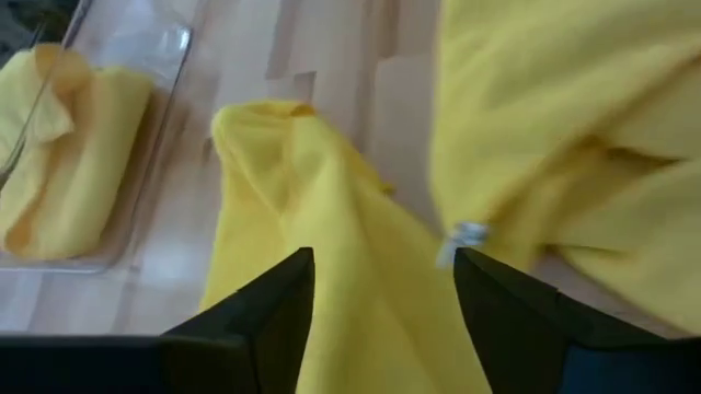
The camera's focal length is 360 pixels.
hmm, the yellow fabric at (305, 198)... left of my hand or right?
Left.

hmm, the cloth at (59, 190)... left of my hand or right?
Left.

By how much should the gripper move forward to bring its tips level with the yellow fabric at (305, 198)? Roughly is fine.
Approximately 0.07 metres.

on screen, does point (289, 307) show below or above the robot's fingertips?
Below.

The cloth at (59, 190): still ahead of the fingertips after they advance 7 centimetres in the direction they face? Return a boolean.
true

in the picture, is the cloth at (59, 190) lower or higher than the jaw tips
Higher.

